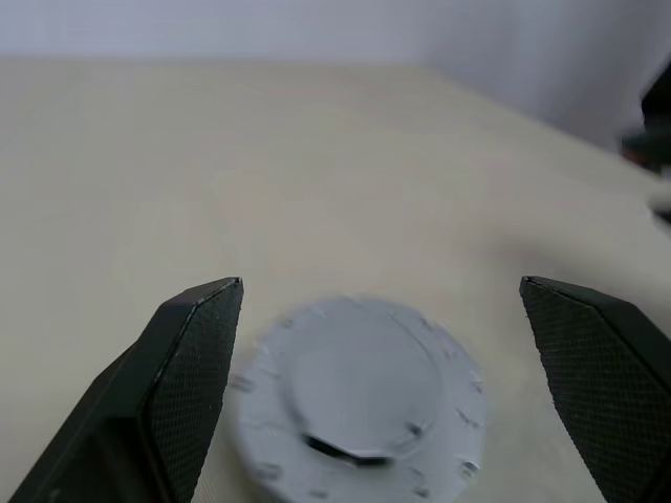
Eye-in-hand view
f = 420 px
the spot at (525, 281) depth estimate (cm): 10
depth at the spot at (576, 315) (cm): 8
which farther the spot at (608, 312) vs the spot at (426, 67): spot at (426, 67)
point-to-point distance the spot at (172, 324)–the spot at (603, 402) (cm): 8
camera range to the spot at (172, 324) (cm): 7
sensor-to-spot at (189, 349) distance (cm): 7
